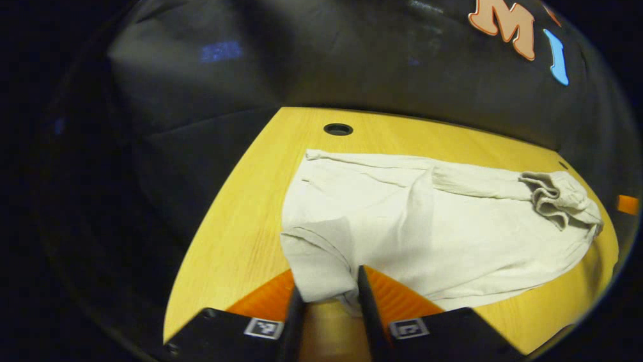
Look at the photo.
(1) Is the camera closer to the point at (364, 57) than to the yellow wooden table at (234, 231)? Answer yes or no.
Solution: No
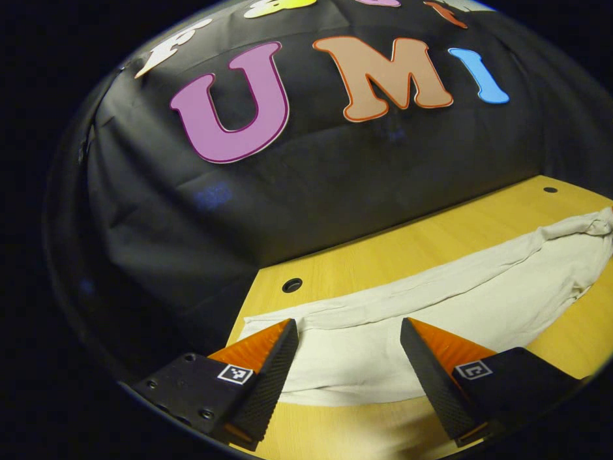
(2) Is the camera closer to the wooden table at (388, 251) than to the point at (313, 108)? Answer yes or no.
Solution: No
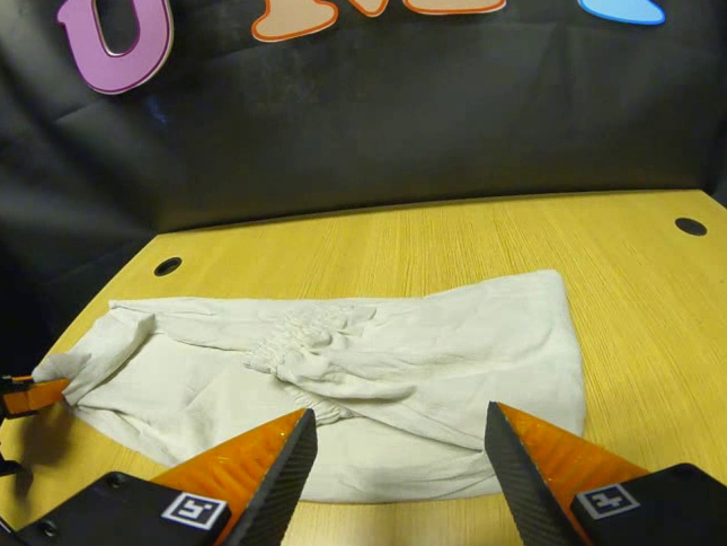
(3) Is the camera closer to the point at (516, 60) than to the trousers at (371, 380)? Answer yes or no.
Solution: No
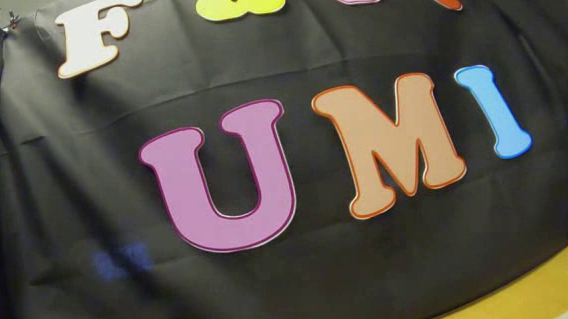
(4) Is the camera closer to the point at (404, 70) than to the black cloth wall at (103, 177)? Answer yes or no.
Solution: No
